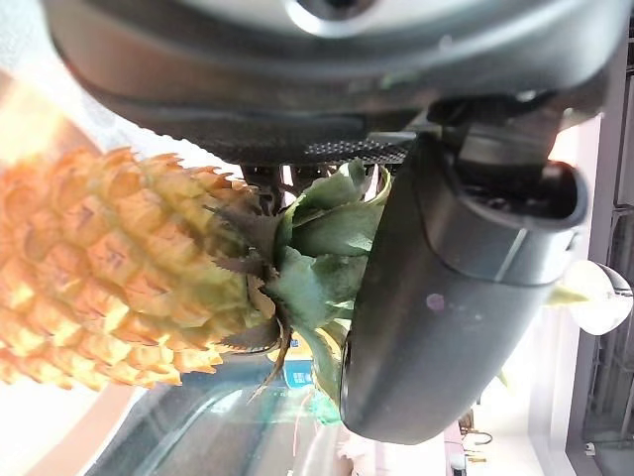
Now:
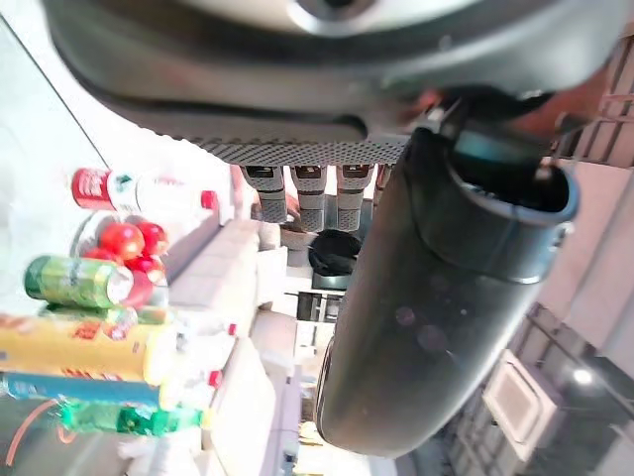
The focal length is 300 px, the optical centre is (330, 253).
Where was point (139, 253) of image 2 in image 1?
hidden
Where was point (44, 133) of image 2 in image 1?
hidden
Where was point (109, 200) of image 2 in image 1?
hidden
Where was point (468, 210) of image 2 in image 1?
on the gripper
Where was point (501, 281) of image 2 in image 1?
on the gripper
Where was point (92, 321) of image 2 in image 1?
hidden
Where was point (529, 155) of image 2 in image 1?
on the gripper
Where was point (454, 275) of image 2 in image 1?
on the gripper
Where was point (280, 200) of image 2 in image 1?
moved
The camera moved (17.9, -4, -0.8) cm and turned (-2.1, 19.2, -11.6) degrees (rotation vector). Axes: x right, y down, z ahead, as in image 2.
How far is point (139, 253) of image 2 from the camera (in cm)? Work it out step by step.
Match in image 1: hidden, so can't triangulate
Depth: about 53.7 cm
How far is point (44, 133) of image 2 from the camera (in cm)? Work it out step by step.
Match in image 1: hidden, so can't triangulate
Depth: about 39.6 cm
